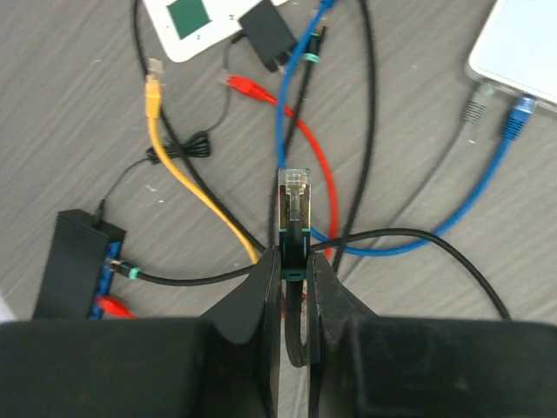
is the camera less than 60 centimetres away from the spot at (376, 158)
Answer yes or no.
Yes.
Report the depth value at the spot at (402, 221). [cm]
32.1 centimetres.
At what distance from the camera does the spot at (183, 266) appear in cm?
38.8 centimetres.
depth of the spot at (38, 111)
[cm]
42.5 centimetres.
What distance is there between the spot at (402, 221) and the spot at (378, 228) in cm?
2.2 centimetres.
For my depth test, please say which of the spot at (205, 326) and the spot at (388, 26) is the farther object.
The spot at (388, 26).
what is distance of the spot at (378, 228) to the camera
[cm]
32.8 centimetres.
